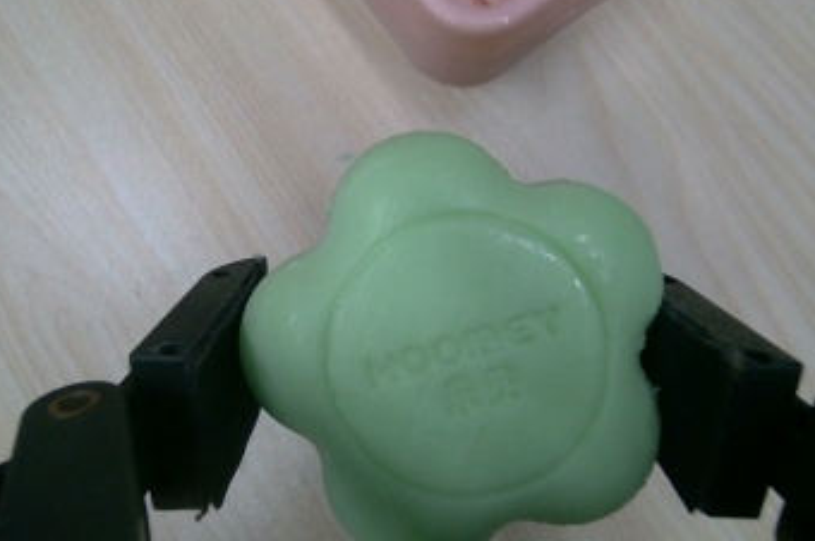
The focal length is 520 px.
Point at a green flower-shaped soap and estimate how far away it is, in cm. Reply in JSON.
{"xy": [444, 331], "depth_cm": 6.7}
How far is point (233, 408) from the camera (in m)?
0.079
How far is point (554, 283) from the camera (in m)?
0.067
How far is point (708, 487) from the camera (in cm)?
6.9
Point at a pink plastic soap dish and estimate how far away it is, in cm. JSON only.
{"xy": [466, 15], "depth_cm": 14.2}
